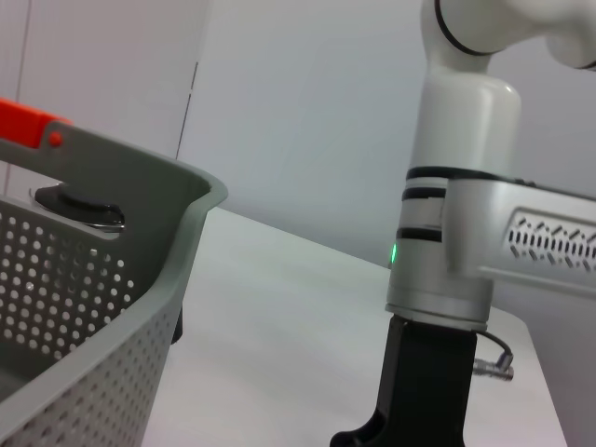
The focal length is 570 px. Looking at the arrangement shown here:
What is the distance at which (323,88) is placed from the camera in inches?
34.02

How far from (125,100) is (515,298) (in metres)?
0.627

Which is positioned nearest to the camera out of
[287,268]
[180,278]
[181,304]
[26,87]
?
[180,278]

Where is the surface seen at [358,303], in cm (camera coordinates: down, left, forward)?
(9.5, -8.2, 70.7)

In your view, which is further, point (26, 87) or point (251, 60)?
point (251, 60)

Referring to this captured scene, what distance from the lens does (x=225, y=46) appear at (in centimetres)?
88.0

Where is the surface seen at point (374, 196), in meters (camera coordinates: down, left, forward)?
(-0.049, -0.130, 0.888)

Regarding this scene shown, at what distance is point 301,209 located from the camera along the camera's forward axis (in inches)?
36.16

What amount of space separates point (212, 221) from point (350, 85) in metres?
0.290

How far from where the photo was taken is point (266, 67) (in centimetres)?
87.4

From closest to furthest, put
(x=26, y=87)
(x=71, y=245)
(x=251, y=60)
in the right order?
(x=71, y=245) < (x=26, y=87) < (x=251, y=60)

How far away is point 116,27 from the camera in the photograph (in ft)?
2.177

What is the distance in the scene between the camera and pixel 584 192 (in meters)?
0.819

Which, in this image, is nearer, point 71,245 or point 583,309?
point 71,245

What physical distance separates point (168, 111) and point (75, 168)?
0.520m

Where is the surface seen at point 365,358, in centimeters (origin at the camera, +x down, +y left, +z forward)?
(13.4, -7.5, 58.2)

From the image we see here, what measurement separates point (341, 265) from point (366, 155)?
0.184 m

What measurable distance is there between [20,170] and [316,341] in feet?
1.138

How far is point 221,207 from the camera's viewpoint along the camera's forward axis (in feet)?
3.089

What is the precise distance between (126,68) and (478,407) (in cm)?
55.7

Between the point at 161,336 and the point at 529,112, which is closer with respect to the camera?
the point at 161,336

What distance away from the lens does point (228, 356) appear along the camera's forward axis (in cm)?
51.1

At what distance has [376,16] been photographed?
82.3 cm
